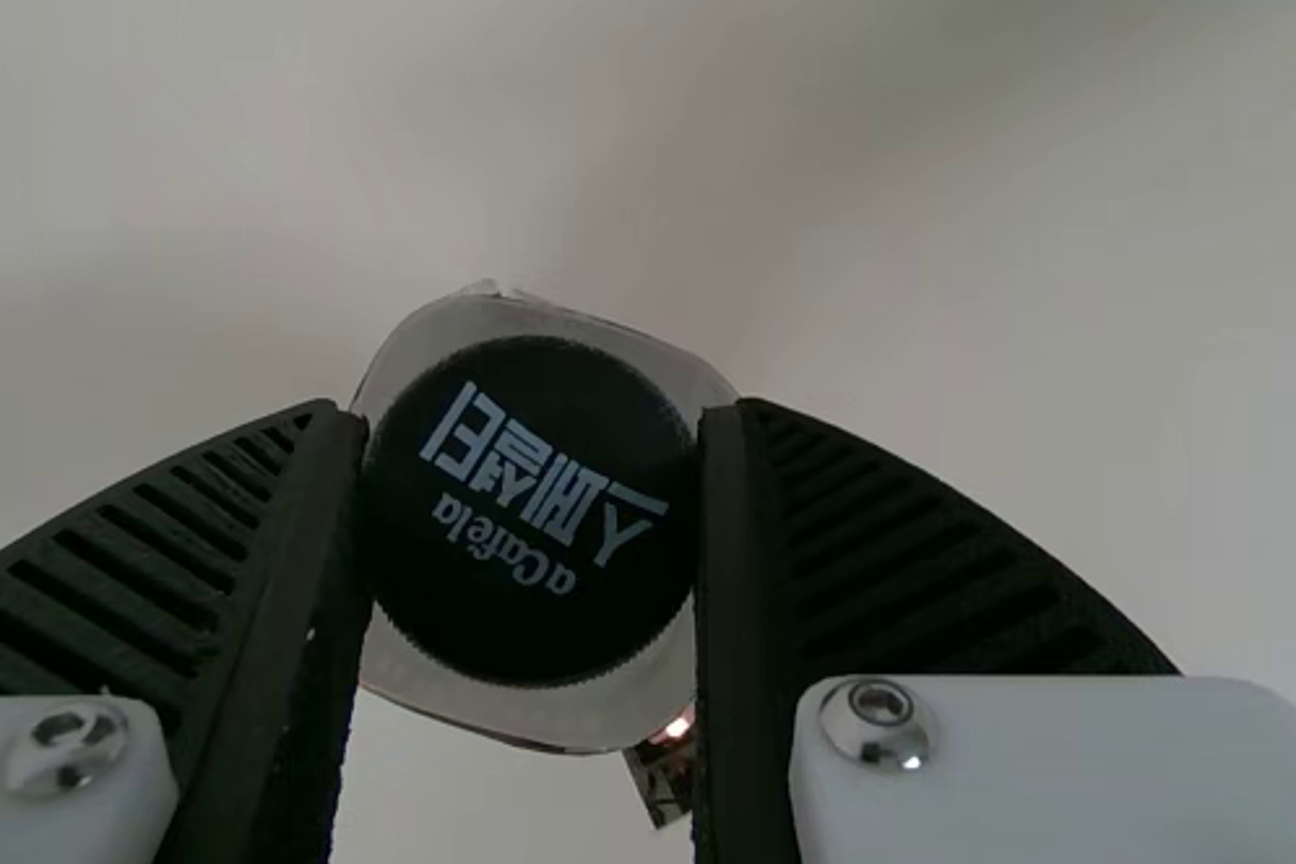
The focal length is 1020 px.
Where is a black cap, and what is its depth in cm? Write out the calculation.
Pixel: (529, 513)
Edge pixels: (528, 337), (528, 685)
Size in the image = 685 − 337 = 348 px
Physical size ≈ 3.9 cm
Depth = focal length × physical size / size in the image = 1020 × 3.9 / 348 = 11.4 cm
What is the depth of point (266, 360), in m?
0.30
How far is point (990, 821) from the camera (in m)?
0.06
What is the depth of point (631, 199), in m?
0.33
